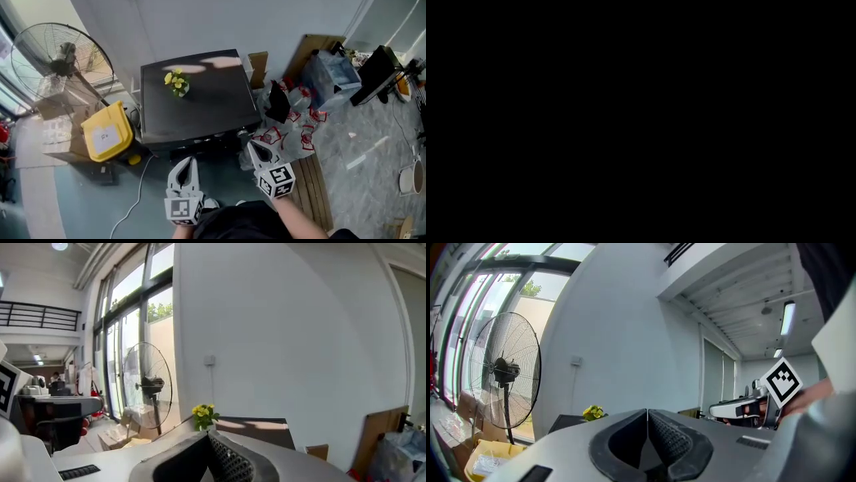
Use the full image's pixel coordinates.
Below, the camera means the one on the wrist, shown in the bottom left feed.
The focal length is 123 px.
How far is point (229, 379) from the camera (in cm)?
101.4
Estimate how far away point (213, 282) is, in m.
1.022
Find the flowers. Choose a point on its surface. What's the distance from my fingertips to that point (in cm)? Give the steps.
Where the fingertips would meet: at (199, 429), depth ≈ 10.7 cm
Flowers: at (202, 416), depth ≈ 50.1 cm
Ahead = object depth − fingertip depth = 50.1 − 10.7 = 39.4 cm
Right of the fingertips ≈ -1.2 cm
Down from the fingertips ≈ 13.6 cm
Straight-line distance = √(ahead² + right² + down²) = √(39.4² + (-1.2)² + 13.6²) = 41.7 cm
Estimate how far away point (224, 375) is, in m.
1.031
